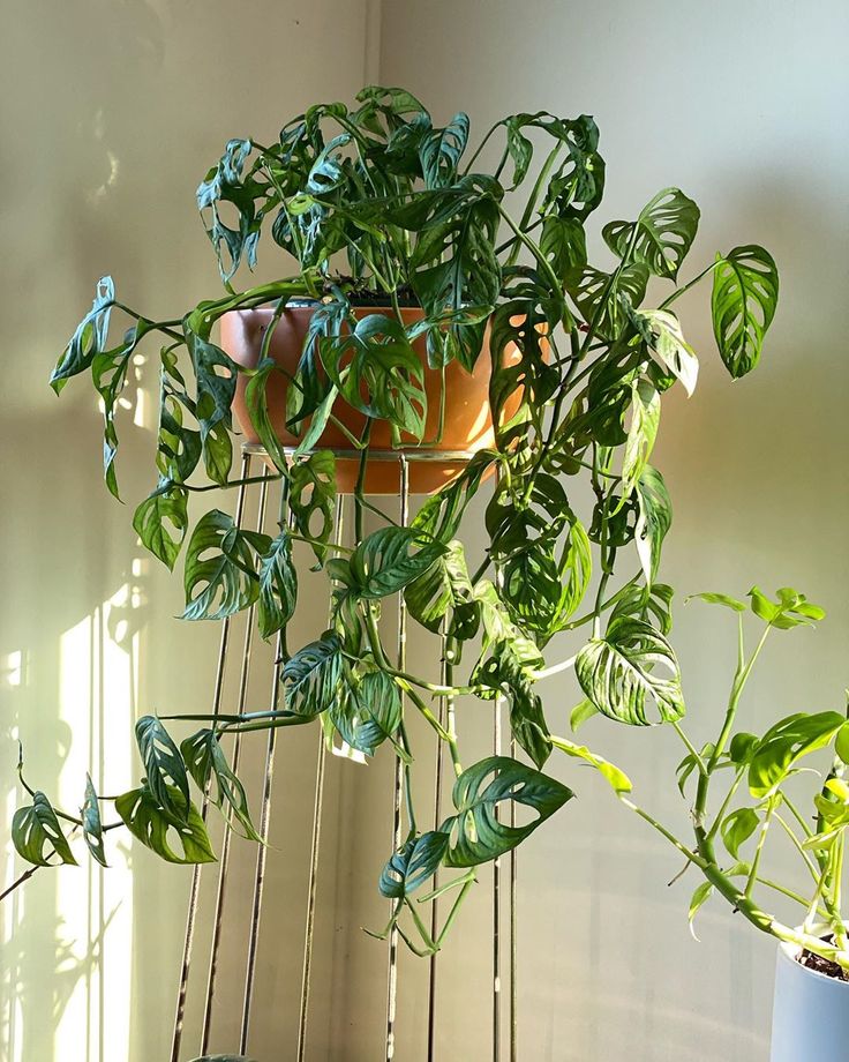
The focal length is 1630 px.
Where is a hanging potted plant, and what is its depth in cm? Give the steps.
Pixel: (442, 391)
Endpoints: (255, 835), (518, 114)
Apparent span = √((518 - 255)² + (835 - 114)²) = 767 px
Physical span ≈ 74.4 cm
Distance from the camera = focal length · physical span / apparent span = 1630 · 74.4 / 767 = 158.1 cm
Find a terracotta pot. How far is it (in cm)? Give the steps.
Pixel: (377, 473)
Endpoints: (223, 346), (490, 446)
Apparent span = √((490 - 223)² + (446 - 346)²) = 285 px
Physical span ≈ 29.4 cm
Distance from the camera = focal length · physical span / apparent span = 1630 · 29.4 / 285 = 168.1 cm
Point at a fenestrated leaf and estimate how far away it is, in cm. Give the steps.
Pixel: (486, 804)
Endpoints: (445, 852), (541, 773)
Apparent span = √((541 - 445)² + (852 - 773)²) = 124 px
Physical span ≈ 11.0 cm
Distance from the camera = focal length · physical span / apparent span = 1630 · 11.0 / 124 = 144.6 cm
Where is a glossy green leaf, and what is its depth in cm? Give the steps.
Pixel: (743, 305)
Endpoints: (736, 379), (749, 245)
Apparent span = √((749 - 736)² + (379 - 245)²) = 135 px
Physical span ≈ 13.6 cm
Distance from the camera = focal length · physical span / apparent span = 1630 · 13.6 / 135 = 164.2 cm
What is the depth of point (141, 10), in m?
1.96
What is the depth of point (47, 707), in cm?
190.4
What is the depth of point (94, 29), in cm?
191.0
